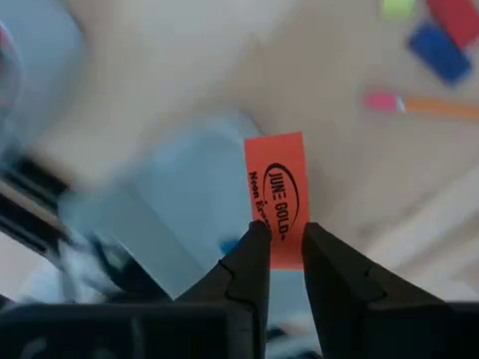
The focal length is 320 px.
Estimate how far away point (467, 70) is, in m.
0.229
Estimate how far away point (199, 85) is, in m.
0.250
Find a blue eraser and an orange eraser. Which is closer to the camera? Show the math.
Blue eraser: at (432, 46), depth ≈ 22.2 cm
Orange eraser: at (275, 155), depth ≈ 10.8 cm
Depths: 10.8 < 22.2
Answer: orange eraser
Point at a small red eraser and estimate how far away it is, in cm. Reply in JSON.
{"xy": [459, 20], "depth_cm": 21.4}
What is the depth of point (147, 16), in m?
0.230
